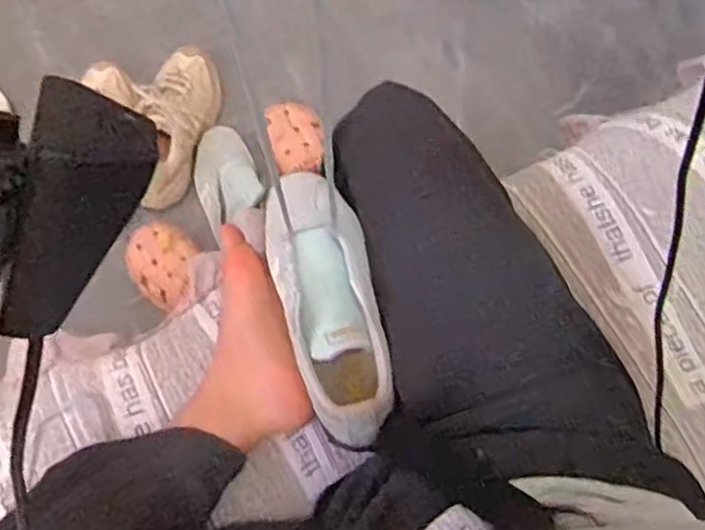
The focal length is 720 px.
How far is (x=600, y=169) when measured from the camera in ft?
2.38

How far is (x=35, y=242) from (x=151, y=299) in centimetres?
91.3

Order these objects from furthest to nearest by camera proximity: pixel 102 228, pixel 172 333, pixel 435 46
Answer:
pixel 435 46 → pixel 172 333 → pixel 102 228

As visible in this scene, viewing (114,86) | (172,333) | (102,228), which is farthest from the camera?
(114,86)

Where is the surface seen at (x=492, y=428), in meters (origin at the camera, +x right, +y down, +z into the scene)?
(0.113, 0.132, 0.578)

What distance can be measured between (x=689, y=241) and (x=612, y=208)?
7.8 cm

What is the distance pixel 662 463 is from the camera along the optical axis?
0.57 m

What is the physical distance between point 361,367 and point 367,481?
116mm

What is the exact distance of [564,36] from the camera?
1170 millimetres

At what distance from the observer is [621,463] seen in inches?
21.99

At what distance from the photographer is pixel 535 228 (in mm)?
710

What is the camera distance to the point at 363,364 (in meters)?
0.65

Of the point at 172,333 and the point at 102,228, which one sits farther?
the point at 172,333

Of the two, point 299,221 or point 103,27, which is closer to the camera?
point 299,221

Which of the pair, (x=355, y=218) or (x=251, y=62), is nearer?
(x=355, y=218)

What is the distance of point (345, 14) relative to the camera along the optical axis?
1.24 metres

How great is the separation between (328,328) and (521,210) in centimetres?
24.0

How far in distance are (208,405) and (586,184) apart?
42.2 cm

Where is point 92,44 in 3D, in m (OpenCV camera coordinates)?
(-0.441, -0.373, 1.213)

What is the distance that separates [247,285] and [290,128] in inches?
20.35

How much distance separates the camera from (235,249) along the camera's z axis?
0.68 m

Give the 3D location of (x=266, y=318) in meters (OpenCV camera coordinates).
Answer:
(-0.079, 0.049, 0.654)

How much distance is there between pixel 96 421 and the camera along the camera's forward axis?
2.141ft
